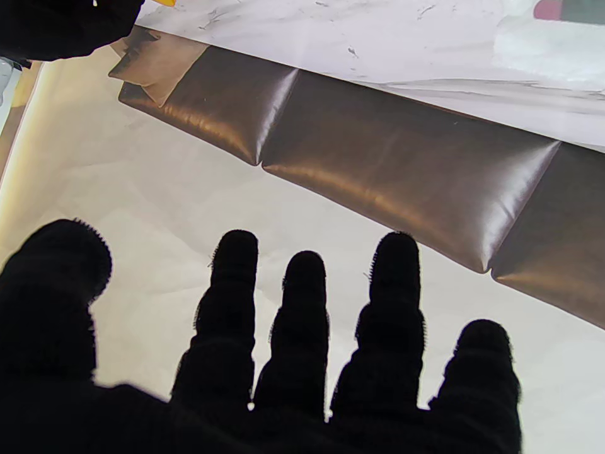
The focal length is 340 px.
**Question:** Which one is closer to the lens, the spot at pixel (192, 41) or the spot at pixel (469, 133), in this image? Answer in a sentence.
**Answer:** Between the spot at pixel (192, 41) and the spot at pixel (469, 133), the lens is nearest to the spot at pixel (469, 133).

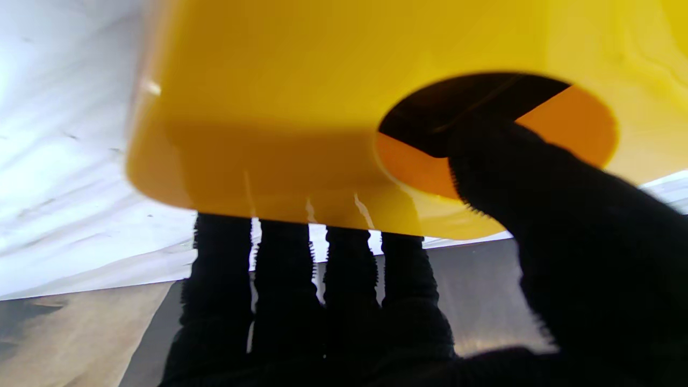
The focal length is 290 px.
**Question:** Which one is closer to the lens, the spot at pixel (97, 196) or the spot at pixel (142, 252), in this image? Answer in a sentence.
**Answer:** Between the spot at pixel (97, 196) and the spot at pixel (142, 252), the lens is nearest to the spot at pixel (97, 196).

